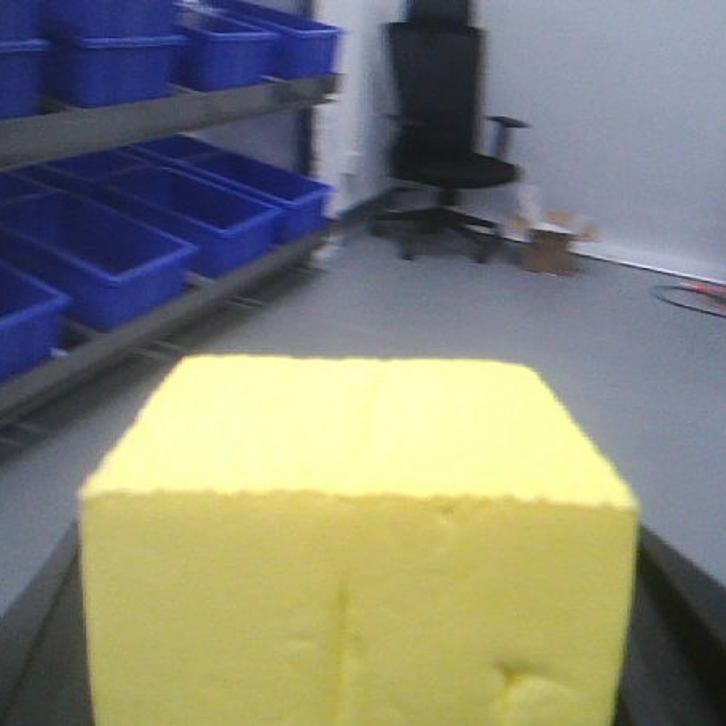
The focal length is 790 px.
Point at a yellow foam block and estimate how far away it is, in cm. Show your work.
Location: (359, 559)
Edges: (82, 560), (634, 560)
Span in pixels = 634 - 82 = 552 px
Actual span ~ 5.5 cm
Depth = focal length * actual span / span in pixels = 790 * 5.5 / 552 = 7.9 cm
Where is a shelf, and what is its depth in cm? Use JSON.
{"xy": [82, 134], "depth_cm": 177.8}
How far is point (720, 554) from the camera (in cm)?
174.3
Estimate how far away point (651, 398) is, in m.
2.42
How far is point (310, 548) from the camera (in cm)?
7.6
